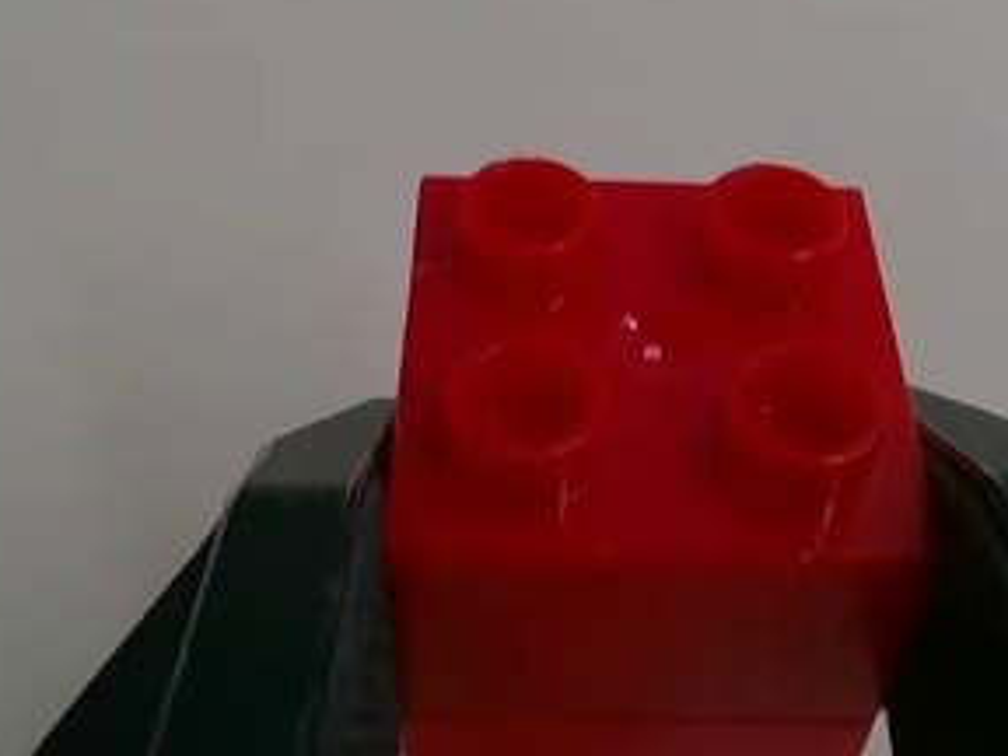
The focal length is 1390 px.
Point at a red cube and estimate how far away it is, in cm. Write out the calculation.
Position in the image: (645, 477)
Edge pixels: (390, 497), (925, 497)
Size in the image = 925 - 390 = 535 px
Actual size ~ 3.0 cm
Depth = focal length * actual size / size in the image = 1390 * 3.0 / 535 = 7.8 cm
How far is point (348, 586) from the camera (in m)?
0.067
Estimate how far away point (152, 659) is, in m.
0.064
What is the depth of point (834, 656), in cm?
8.1
